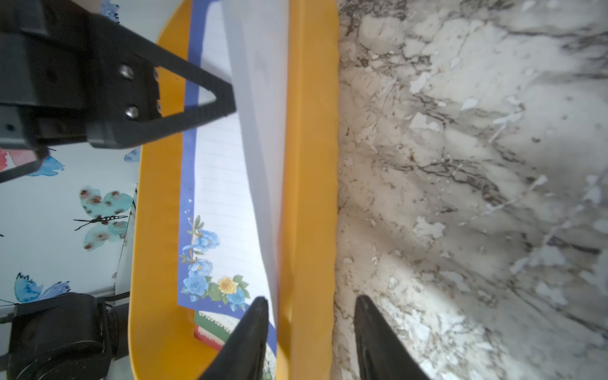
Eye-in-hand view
[request] Report the depth value at the spot at pixel (353, 64). Use inches. A rough figure will do. Just the number.
[reply] 6
[request] I want the one farther from the camera, the spot at pixel (377, 112) or the spot at pixel (483, 309).
[reply] spot at pixel (377, 112)
[request] Does the spot at pixel (104, 238) or the spot at pixel (473, 256) sit farther from the camera?
[reply] spot at pixel (104, 238)
